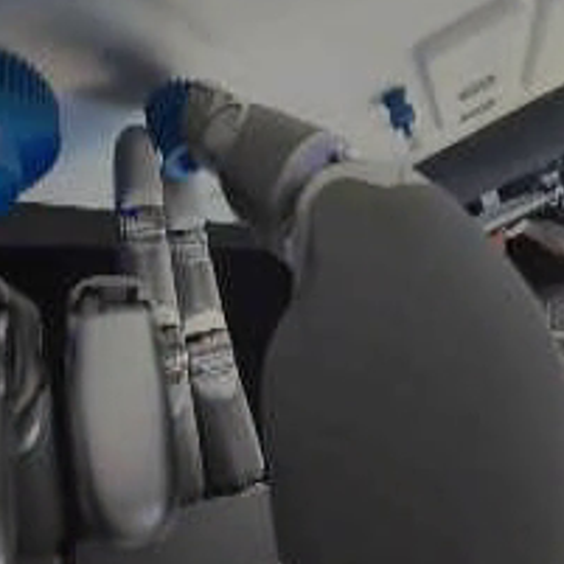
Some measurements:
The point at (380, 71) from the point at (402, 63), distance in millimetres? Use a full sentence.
In the real scene, the point at (380, 71) and the point at (402, 63) are separated by 11 mm, point to point.
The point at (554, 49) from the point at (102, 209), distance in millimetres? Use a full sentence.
In the real scene, the point at (554, 49) and the point at (102, 209) are separated by 271 mm, point to point.
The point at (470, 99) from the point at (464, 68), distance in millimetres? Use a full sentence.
In the real scene, the point at (470, 99) and the point at (464, 68) are separated by 43 mm, point to point.
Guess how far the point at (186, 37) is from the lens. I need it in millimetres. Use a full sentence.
In this image, the depth of the point at (186, 37) is roughly 103 mm.
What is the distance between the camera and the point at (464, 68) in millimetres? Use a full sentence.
Measured from the camera, the point at (464, 68) is 163 mm away.
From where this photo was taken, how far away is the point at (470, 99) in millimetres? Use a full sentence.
The camera depth at the point at (470, 99) is 199 mm.
